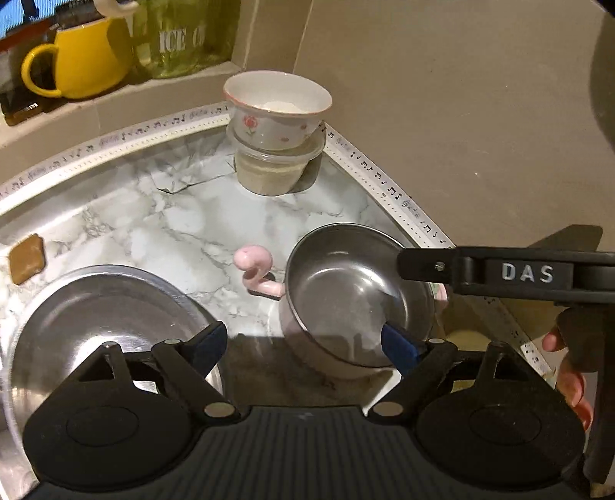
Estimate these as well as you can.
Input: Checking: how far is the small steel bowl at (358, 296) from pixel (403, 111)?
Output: About 19.0cm
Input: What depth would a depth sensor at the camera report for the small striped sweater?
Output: I can't answer that: there isn't a small striped sweater in the photo.
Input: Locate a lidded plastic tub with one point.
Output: (269, 173)
